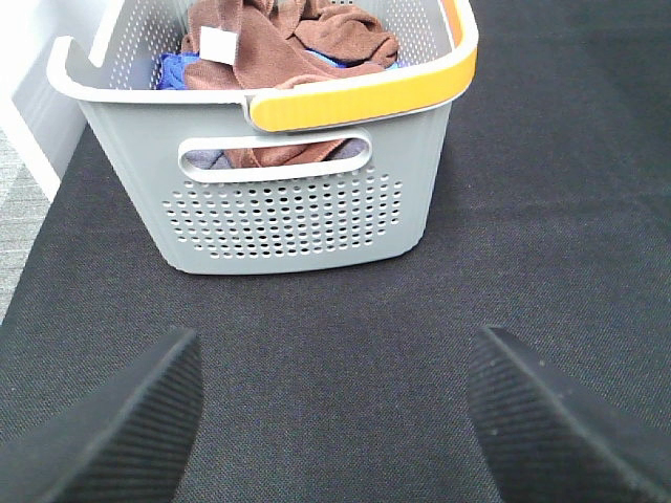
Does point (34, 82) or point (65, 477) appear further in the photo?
point (34, 82)

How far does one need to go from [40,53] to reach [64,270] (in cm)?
28.0

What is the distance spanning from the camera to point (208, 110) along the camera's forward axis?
0.297 m

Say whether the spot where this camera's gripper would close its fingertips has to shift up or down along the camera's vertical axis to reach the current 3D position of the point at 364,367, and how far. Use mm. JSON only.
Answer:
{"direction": "down", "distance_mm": 71}

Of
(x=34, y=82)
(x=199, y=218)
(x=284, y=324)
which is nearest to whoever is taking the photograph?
(x=199, y=218)

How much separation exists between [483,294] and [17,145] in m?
0.516

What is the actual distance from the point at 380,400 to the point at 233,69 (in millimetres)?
299

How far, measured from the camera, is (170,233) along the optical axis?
0.392 meters

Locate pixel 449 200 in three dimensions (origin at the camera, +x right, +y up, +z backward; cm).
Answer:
(11.0, 2.6, -49.1)

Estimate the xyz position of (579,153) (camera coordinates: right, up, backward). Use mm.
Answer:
(248, 76, -528)

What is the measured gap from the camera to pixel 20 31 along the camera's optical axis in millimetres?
548

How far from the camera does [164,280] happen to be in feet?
1.447

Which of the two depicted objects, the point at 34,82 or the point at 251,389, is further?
the point at 34,82

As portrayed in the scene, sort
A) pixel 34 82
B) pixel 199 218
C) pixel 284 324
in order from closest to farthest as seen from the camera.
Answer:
1. pixel 199 218
2. pixel 284 324
3. pixel 34 82

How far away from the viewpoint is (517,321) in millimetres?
405

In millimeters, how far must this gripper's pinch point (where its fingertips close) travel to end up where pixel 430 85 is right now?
215

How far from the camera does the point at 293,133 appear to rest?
0.313m

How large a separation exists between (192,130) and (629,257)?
0.369m

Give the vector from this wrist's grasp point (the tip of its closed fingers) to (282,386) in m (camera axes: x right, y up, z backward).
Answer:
(-0.037, -0.083, -0.255)

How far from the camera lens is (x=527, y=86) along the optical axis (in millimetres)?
606

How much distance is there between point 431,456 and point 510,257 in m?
0.184

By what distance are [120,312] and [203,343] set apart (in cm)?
7.8

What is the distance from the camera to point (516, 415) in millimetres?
95

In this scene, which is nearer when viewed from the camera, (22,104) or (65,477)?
(65,477)

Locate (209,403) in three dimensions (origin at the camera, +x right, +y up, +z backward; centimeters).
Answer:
(-8.8, -12.5, -36.9)

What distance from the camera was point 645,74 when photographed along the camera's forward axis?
0.612 meters

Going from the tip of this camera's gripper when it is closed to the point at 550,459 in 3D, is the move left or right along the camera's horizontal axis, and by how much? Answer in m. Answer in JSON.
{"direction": "right", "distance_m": 0.034}
